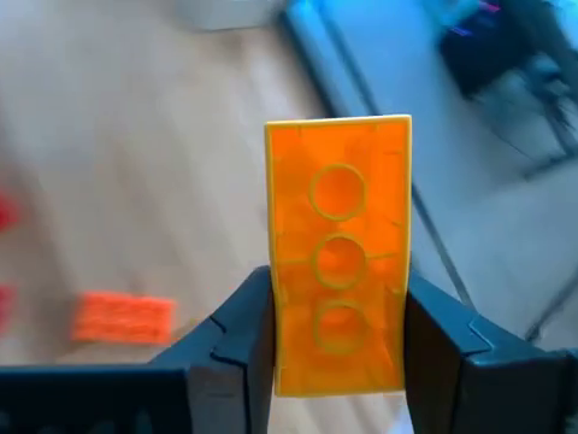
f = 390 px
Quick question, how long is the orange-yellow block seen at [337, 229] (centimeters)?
Approximately 6.3 cm
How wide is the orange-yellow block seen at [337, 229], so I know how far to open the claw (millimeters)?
Approximately 31 mm
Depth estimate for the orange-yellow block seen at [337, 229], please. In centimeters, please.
Approximately 8.7 cm
